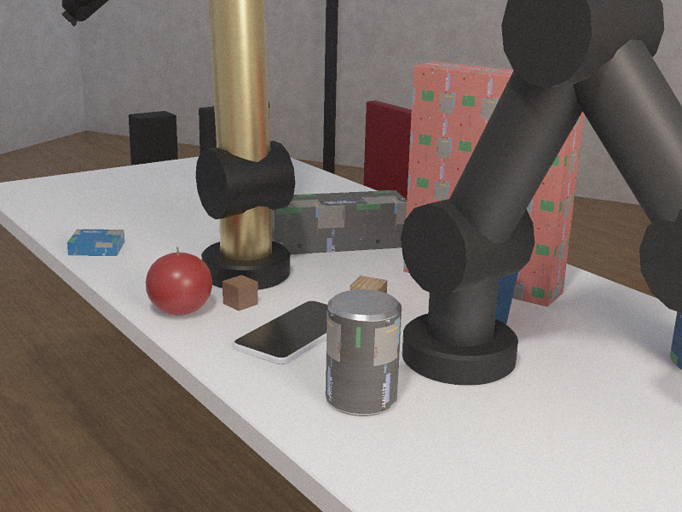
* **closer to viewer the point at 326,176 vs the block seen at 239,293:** The block seen at 239,293
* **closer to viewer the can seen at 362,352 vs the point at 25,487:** The can seen at 362,352
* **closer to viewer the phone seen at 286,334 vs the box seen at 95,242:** The phone
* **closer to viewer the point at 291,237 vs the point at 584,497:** The point at 584,497
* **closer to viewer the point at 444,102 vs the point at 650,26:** The point at 650,26
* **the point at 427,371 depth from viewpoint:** 0.973 metres
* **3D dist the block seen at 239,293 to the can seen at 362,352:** 0.303 metres
